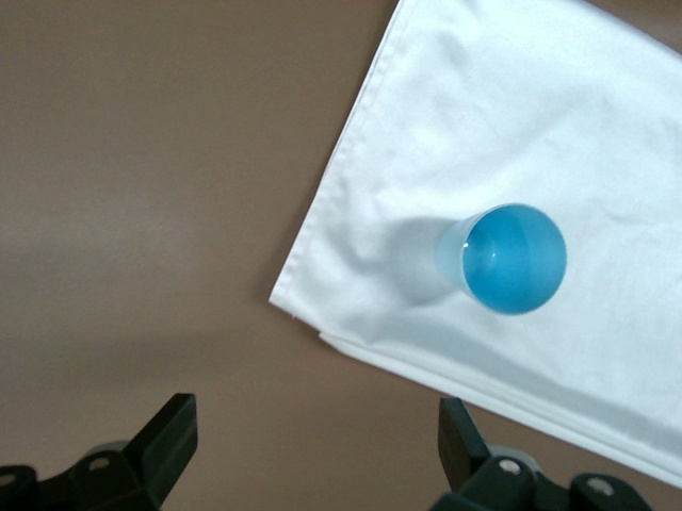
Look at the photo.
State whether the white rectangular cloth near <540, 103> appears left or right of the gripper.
right
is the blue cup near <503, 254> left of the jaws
No
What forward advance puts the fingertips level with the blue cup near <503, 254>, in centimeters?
18.6
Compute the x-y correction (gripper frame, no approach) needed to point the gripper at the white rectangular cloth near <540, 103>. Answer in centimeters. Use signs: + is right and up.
[18.1, 18.0]
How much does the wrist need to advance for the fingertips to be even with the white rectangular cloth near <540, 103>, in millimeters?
209
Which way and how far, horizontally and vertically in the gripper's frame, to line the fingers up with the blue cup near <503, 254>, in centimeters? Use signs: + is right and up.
[14.3, 5.0]
